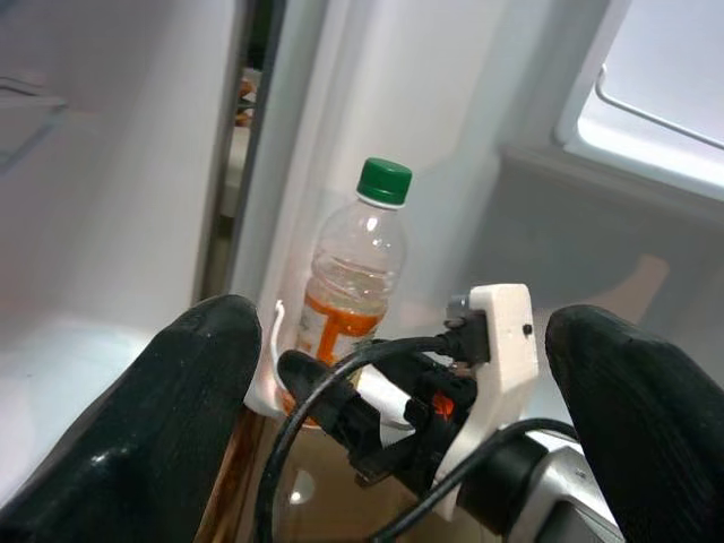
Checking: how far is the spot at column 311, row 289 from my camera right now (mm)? About 319 mm.
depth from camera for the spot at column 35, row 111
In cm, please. About 31.9 cm.
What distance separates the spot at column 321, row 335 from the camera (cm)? About 31.3 cm.
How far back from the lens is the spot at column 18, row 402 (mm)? About 307 mm.
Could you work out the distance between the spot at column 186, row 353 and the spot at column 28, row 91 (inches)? About 13.6 in.
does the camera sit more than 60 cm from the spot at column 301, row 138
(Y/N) N.
